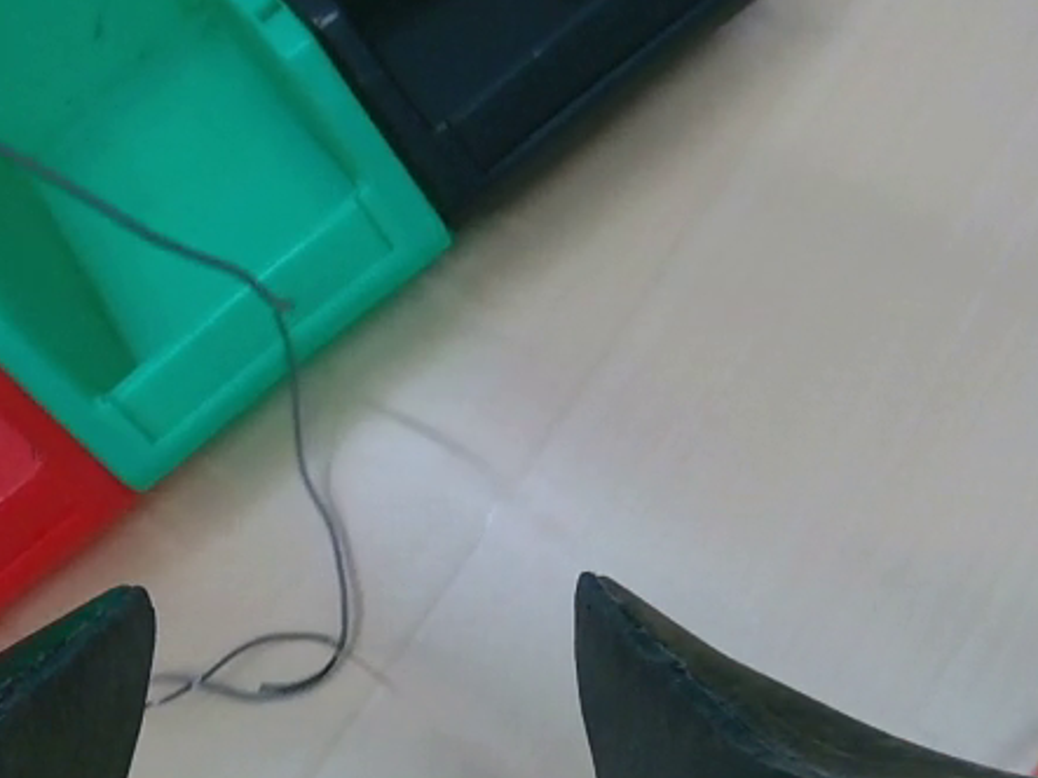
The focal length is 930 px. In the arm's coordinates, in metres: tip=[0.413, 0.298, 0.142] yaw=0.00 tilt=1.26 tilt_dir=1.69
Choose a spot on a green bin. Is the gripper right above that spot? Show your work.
Green bin: at (115, 43)
Going straight down, the gripper lands at: (518, 695)
Error right in the picture ≈ -0.136 m
Error up in the picture ≈ 0.249 m
Picture right, in the arm's axes = (cos(yaw), sin(yaw)) = (cos(0.00), sin(0.00)) = (1.000, 0.000)
Picture up, in the arm's axes = (-sin(yaw), cos(yaw)) = (0.000, 1.000)
Move = error right × picture right + error up × picture up = -0.136 × (1.000, 0.000) + 0.249 × (0.000, 1.000) = (-0.136, 0.249) m
Target = tip + move = (0.413, 0.298) + (-0.136, 0.249) = (0.277, 0.547) m
Length of the move = √((-0.136)² + 0.249²) = 0.284 m
Lined up (within 0.02 m)? 0.284 ≥ 0.02, so no
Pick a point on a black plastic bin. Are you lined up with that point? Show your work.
Black plastic bin: at (479, 29)
Going straight down, the gripper lands at: (518, 695)
Error right in the picture ≈ 0.003 m
Error up in the picture ≈ 0.218 m
Picture right, in the arm's axes = (cos(yaw), sin(yaw)) = (cos(0.00), sin(0.00)) = (1.000, 0.000)
Picture up, in the arm's axes = (-sin(yaw), cos(yaw)) = (0.000, 1.000)
Move = error right × picture right + error up × picture up = 0.003 × (1.000, 0.000) + 0.218 × (0.000, 1.000) = (0.003, 0.218) m
Target = tip + move = (0.413, 0.298) + (0.003, 0.218) = (0.416, 0.516) m
Length of the move = √(0.003² + 0.218²) = 0.218 m
Lined up (within 0.02 m)? 0.218 ≥ 0.02, so no
